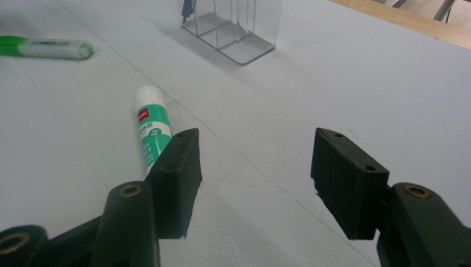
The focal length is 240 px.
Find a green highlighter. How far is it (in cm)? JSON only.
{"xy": [17, 46], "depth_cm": 28.1}
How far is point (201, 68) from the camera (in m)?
0.270
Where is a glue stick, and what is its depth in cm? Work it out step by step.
Pixel: (152, 117)
Edges: (139, 130), (169, 125)
Apparent size = √((169 − 139)² + (130 − 125)²) = 30 px
True size ≈ 2.3 cm
Depth = focal length × true size / apparent size = 240 × 2.3 / 30 = 18.4 cm
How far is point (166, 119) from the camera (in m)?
0.195
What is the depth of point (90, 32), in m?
0.322
